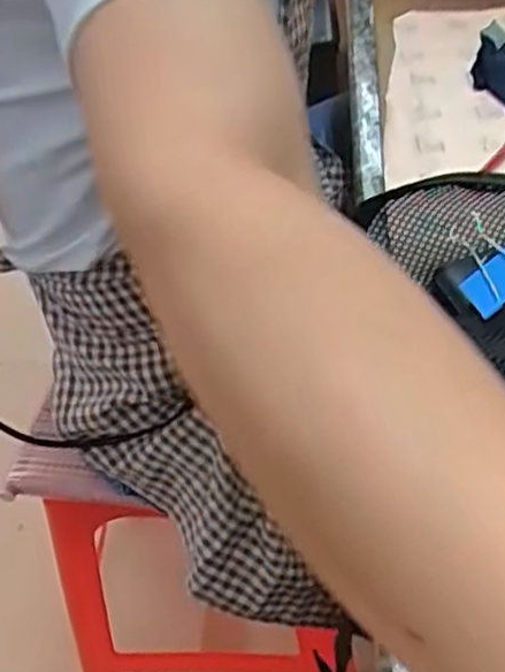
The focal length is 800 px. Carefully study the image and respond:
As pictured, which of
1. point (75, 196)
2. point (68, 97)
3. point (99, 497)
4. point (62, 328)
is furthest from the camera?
point (99, 497)

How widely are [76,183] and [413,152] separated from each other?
226 mm

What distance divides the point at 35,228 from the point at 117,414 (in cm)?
14.9

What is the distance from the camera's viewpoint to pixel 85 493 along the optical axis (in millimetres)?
725

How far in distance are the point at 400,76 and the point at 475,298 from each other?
0.957 feet

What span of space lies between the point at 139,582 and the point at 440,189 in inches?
47.89

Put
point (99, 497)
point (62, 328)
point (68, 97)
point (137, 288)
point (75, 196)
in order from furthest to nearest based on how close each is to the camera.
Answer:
point (99, 497) > point (62, 328) > point (137, 288) > point (75, 196) > point (68, 97)

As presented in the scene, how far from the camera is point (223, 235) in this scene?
8.16 inches

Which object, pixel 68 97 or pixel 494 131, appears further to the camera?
pixel 494 131

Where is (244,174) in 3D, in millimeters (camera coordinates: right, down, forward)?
(-2, -42, 211)

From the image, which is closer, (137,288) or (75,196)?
(75,196)

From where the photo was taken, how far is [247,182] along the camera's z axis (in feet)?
0.684

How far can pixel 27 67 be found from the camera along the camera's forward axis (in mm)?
441

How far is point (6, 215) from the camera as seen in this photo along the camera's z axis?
1.848ft

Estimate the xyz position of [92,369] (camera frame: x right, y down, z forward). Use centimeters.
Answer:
(-12.1, 2.6, 60.5)

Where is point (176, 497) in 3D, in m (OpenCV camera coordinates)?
(-0.059, 0.126, 0.623)

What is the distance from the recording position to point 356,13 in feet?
2.324

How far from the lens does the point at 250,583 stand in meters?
0.585

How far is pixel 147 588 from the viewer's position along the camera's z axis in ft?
4.866

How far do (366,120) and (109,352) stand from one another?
25.2 cm

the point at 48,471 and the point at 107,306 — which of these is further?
the point at 48,471

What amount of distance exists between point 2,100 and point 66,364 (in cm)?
22.2

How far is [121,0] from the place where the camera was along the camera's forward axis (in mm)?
263
